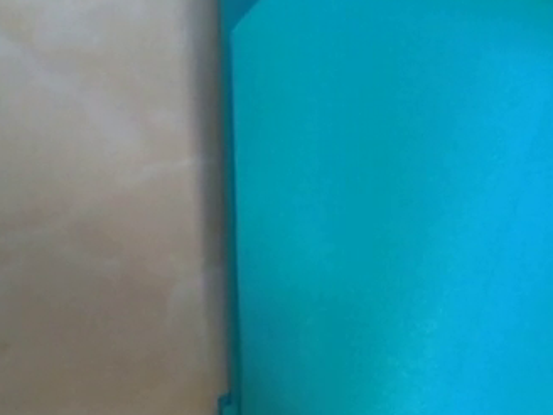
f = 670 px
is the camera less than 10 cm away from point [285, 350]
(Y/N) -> Y
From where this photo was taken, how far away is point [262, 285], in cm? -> About 8.4 cm
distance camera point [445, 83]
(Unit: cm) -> About 9.9 cm
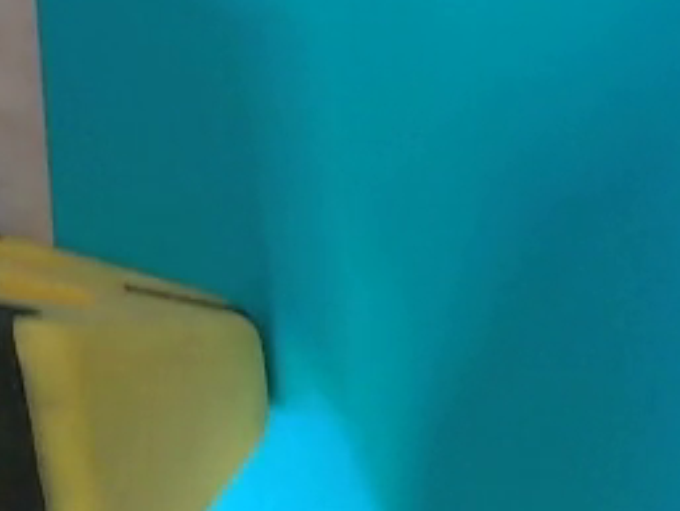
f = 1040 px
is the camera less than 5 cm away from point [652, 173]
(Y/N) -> N
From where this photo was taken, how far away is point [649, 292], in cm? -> About 10.8 cm
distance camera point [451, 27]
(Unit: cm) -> About 11.1 cm
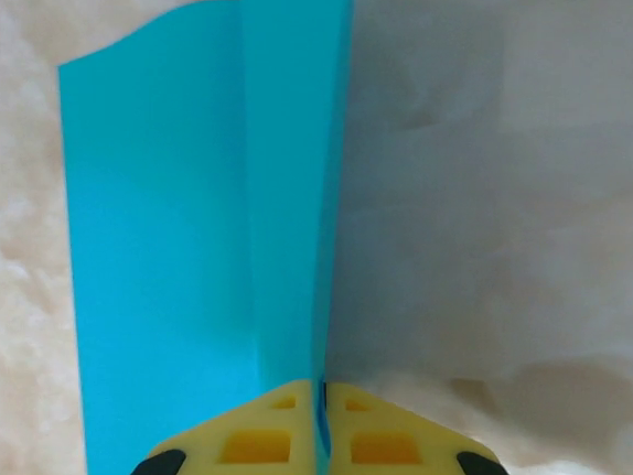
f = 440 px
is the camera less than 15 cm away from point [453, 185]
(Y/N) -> Y
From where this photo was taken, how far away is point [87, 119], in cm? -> About 16.7 cm
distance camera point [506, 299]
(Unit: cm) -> About 10.2 cm
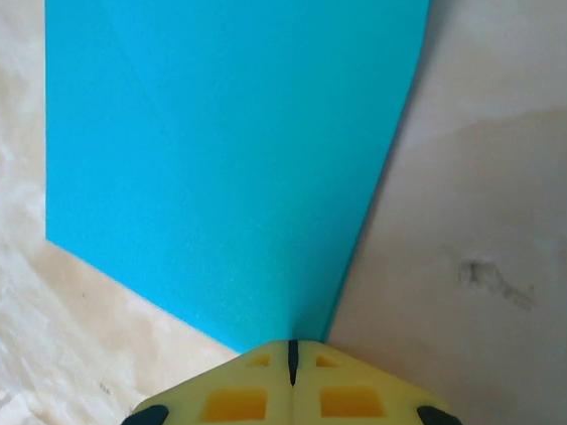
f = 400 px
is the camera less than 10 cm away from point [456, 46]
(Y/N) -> Y
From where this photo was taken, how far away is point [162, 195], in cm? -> About 10.4 cm
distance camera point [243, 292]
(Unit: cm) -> About 9.9 cm
